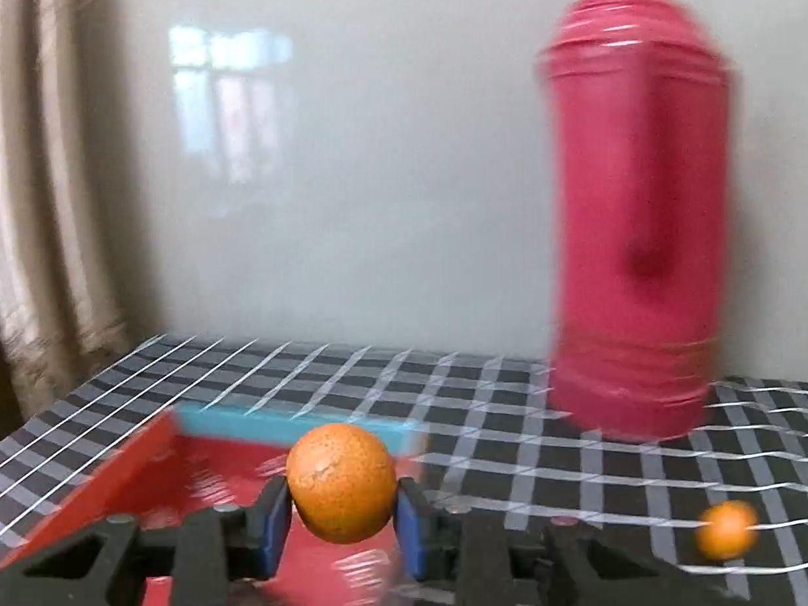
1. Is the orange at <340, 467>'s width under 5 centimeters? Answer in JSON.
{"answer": true}
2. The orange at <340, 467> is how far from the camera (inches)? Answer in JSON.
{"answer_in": 4.8}
